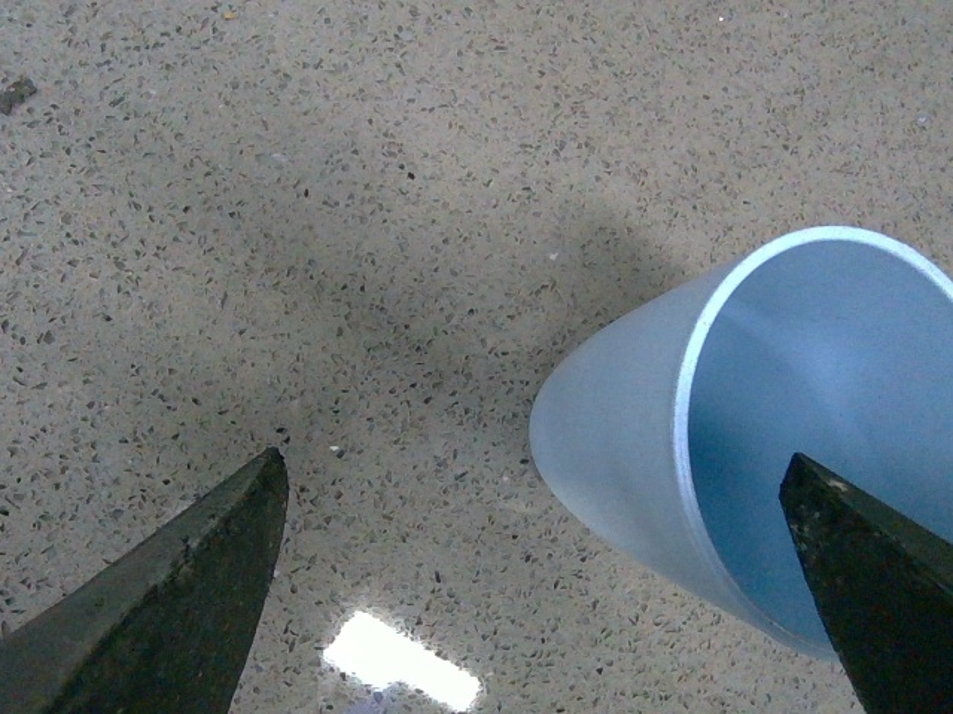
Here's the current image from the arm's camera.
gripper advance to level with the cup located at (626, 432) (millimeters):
14
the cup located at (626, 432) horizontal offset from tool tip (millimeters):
20 to the right
